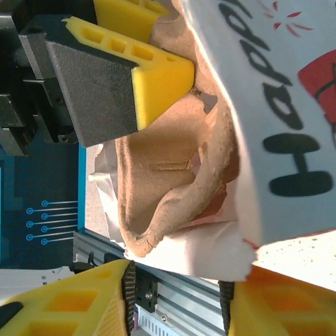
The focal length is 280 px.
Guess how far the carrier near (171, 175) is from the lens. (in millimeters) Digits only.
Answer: 149
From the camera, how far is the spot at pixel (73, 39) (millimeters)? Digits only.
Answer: 113
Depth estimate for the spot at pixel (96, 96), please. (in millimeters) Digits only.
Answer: 125
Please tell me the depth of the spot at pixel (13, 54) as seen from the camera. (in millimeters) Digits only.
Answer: 125
